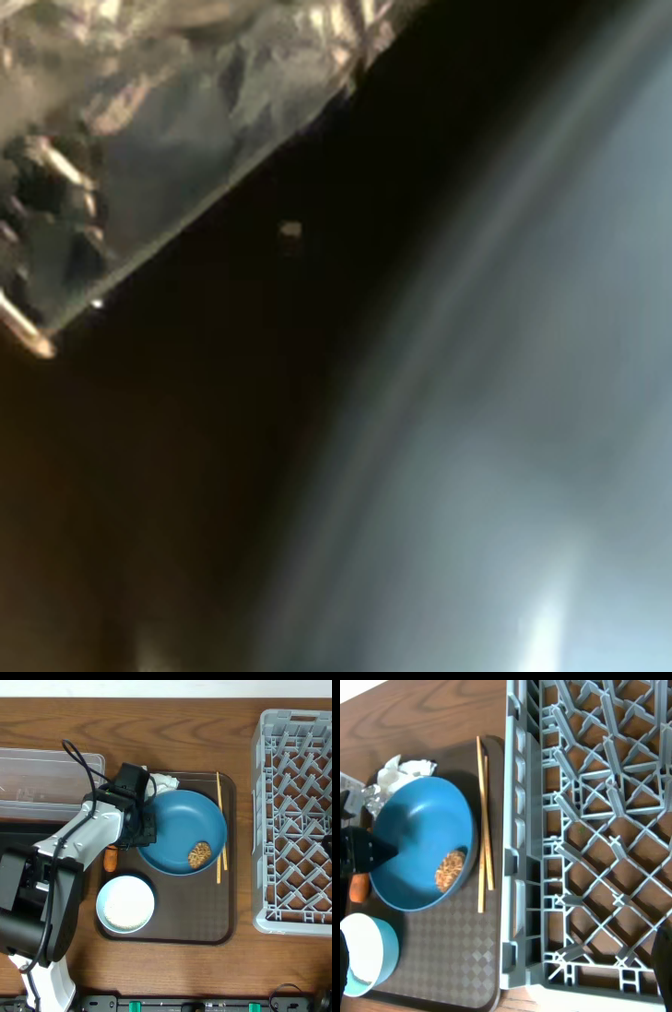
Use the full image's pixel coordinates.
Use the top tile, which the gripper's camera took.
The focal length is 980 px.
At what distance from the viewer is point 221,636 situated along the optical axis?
0.10 metres

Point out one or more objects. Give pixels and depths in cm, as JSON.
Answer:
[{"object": "foil wrapper", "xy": [22, 28], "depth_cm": 6.9}]

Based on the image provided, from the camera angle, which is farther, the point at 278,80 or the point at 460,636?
the point at 460,636

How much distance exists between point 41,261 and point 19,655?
1.61 inches

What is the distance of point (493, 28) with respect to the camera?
9.3cm

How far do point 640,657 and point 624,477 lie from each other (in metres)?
0.02

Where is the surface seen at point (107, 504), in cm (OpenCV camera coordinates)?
(-2.2, 1.6, 9.0)

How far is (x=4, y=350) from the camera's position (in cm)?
8.5

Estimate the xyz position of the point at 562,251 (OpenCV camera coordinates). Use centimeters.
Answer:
(2.2, -0.8, 9.8)

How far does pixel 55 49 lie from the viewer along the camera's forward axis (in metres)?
0.07

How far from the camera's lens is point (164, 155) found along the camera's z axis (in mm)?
76

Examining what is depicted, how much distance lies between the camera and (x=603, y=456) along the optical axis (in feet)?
0.34

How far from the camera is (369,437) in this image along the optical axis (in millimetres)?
96

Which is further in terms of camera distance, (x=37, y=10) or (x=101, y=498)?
(x=101, y=498)

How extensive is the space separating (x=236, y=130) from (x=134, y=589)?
4.5 cm

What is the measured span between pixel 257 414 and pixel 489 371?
0.02m

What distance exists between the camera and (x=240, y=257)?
8.9cm
